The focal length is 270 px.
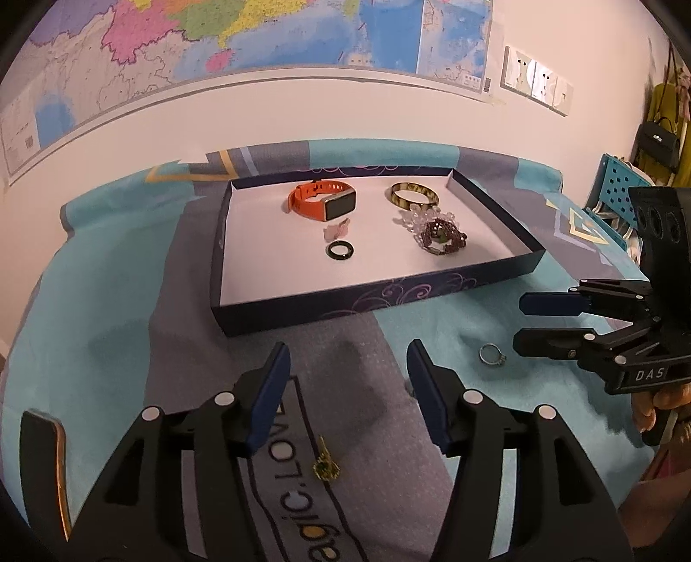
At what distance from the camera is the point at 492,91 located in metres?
0.329

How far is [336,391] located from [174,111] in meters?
0.380

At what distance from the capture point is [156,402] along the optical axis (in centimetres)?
12.0

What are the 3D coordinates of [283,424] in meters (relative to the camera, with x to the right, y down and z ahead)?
(-0.035, 0.080, 0.128)

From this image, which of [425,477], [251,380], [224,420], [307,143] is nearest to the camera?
[224,420]

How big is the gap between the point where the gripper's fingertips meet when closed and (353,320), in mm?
53

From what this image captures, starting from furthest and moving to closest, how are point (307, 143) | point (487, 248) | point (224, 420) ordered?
point (307, 143) > point (487, 248) > point (224, 420)

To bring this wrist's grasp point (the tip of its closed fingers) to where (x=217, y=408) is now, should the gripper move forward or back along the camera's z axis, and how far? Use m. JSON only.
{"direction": "back", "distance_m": 0.063}

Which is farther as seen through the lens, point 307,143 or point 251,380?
point 307,143

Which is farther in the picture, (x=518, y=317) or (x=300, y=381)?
(x=518, y=317)

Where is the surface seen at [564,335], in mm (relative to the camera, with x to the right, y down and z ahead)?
(124, 32, 112)

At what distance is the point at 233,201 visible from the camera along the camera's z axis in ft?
0.883

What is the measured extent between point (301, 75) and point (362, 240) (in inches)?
9.59

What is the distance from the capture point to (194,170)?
0.295 metres

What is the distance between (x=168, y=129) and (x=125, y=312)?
258mm

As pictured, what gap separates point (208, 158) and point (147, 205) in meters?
0.116

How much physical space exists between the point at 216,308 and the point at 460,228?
0.255 metres

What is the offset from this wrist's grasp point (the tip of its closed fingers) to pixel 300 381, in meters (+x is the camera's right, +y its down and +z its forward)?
(-0.028, 0.026, 0.017)

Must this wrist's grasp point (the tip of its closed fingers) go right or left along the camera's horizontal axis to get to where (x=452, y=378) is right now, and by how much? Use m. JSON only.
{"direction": "right", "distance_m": 0.039}

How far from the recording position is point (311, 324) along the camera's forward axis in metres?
0.177

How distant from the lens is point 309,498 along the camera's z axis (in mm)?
98

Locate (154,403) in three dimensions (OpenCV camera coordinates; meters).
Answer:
(-0.120, 0.077, 0.119)

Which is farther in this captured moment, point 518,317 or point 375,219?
point 375,219

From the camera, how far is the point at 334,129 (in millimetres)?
336

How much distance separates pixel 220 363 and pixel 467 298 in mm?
190

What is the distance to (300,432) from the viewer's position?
12.5 centimetres

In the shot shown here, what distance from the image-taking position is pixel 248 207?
272 millimetres
